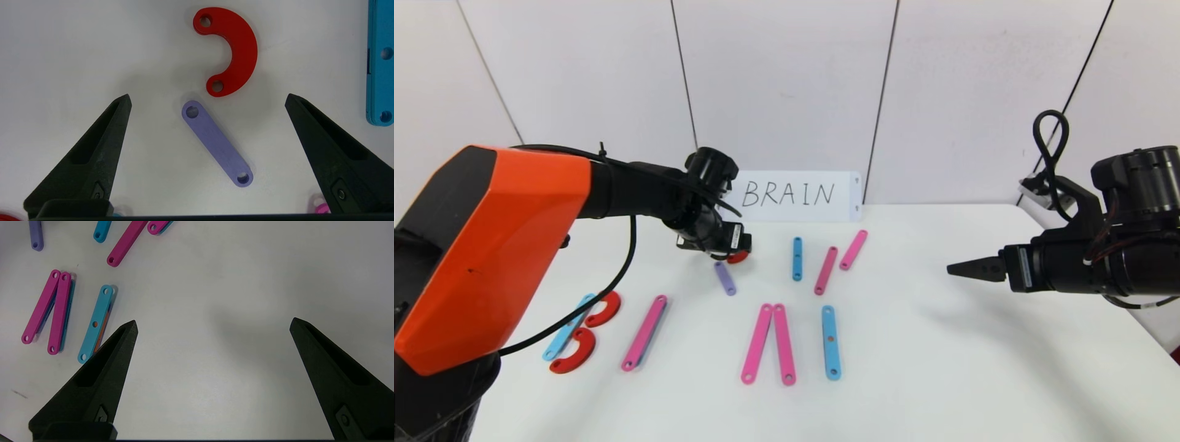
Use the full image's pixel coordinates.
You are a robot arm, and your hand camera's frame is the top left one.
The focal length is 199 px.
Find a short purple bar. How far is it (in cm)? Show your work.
Position in the image: (217, 143)
Opposite edges: (185, 103), (249, 185)
Size in pixels = sqrt((249 - 185)^2 + (185 - 103)^2) = 104 px
Actual size ≈ 8.8 cm
Depth = focal length * actual size / size in pixels = 199 * 8.8 / 104 = 16.8 cm
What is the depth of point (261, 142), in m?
0.170
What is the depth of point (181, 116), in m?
0.168
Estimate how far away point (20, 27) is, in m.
0.160
